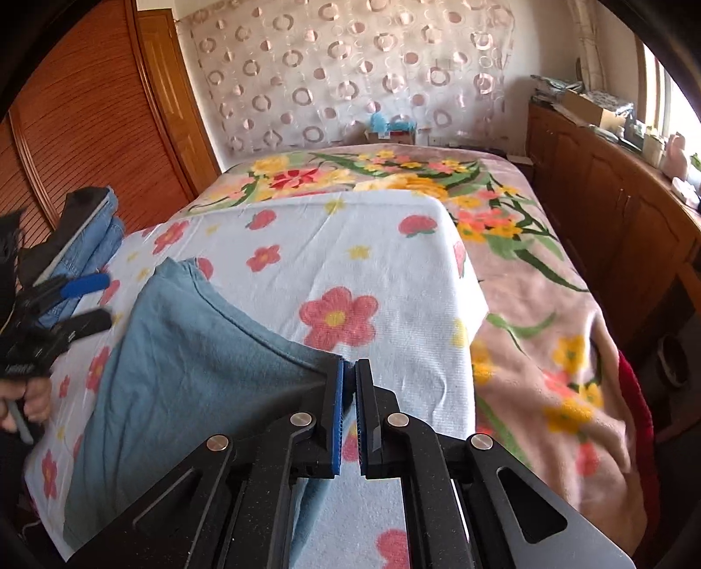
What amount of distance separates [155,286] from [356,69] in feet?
5.941

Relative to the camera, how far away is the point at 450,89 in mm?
1264

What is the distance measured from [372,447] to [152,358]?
175 millimetres

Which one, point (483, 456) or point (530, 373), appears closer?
point (483, 456)

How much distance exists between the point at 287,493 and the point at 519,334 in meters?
0.464

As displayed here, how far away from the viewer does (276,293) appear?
0.216 meters

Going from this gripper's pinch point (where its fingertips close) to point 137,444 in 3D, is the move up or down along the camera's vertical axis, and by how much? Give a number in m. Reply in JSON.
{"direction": "down", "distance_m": 0.058}

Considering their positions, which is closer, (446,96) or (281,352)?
(281,352)

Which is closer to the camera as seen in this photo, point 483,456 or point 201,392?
point 483,456

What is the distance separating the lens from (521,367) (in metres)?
0.350

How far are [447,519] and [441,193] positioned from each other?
878 millimetres

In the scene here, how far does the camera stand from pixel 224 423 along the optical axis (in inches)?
5.30

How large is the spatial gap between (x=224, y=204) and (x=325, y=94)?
1.170m

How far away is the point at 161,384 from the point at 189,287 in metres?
0.082

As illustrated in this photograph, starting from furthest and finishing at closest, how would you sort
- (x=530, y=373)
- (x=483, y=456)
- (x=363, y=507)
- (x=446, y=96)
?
(x=446, y=96) → (x=530, y=373) → (x=363, y=507) → (x=483, y=456)

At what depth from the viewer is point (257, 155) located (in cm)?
183.3

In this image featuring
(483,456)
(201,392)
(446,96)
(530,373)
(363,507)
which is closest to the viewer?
(483,456)

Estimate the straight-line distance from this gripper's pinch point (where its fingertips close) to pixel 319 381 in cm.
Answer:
2.4

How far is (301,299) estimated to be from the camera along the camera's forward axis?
0.688 feet

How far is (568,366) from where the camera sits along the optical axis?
1.118 ft

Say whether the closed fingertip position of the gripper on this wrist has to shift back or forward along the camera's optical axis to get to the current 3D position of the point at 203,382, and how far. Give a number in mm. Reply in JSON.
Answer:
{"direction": "forward", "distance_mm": 24}

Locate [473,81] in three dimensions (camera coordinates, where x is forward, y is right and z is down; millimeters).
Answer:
(1172, 771, -1358)

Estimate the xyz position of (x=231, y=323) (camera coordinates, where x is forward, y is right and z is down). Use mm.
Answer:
(178, -79, 14)

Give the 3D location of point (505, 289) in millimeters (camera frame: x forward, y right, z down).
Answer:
(478, 304, -26)

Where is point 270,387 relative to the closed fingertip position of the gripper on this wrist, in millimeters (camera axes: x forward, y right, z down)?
(19, -45, 11)

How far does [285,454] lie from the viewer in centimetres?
6.5

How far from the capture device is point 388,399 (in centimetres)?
9.7
